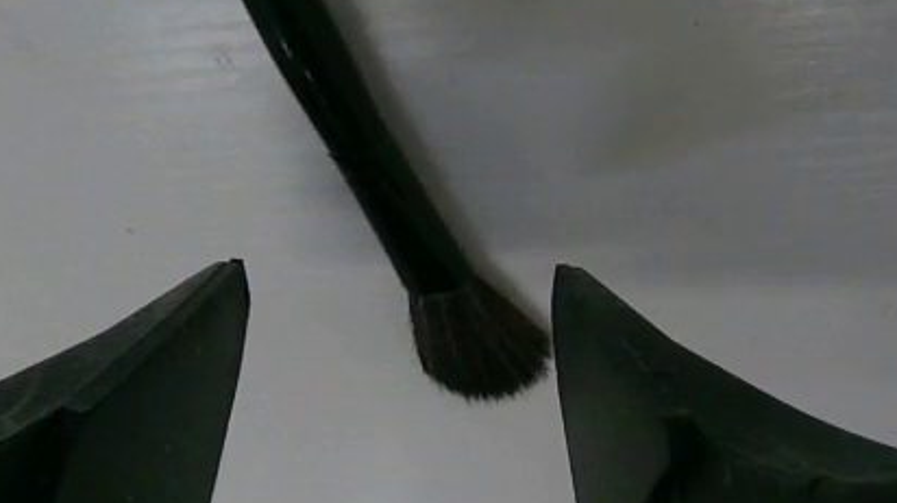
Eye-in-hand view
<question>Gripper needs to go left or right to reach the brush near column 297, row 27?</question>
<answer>Left.</answer>
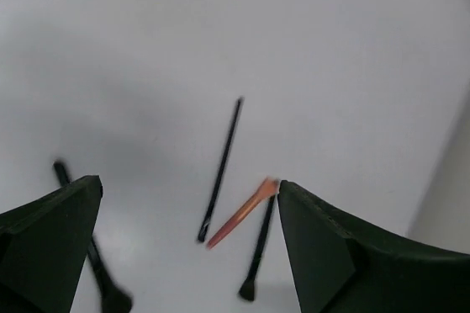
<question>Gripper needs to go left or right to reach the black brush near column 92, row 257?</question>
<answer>Left.</answer>
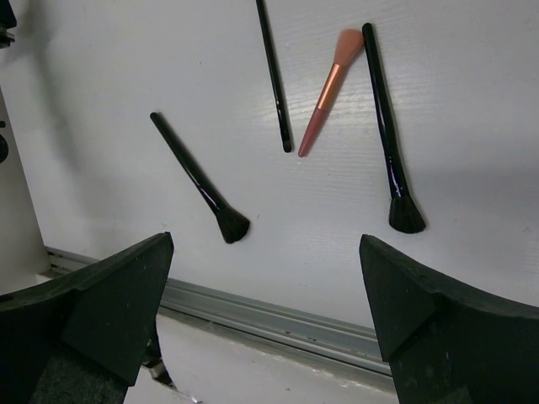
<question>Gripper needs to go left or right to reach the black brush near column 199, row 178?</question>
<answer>Left.</answer>
